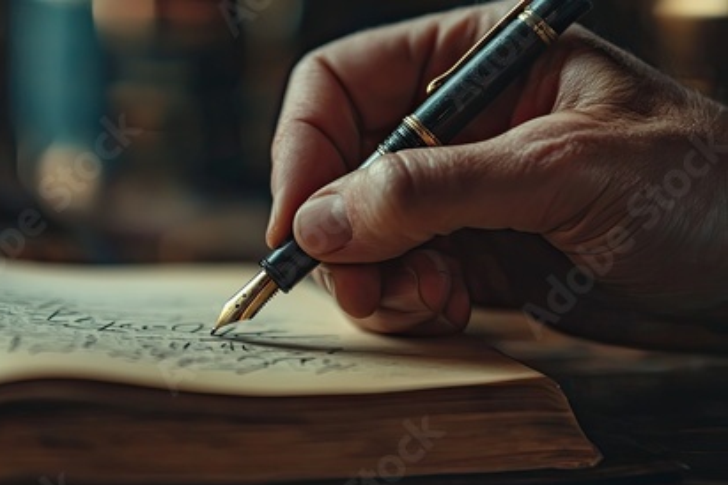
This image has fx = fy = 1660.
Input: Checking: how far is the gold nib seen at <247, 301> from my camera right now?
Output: 0.419m
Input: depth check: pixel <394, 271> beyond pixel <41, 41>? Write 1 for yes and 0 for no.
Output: 0
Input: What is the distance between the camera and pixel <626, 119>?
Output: 0.414m
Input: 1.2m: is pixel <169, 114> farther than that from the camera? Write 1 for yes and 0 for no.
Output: 0
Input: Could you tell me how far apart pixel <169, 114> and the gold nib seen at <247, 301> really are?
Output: 0.163m
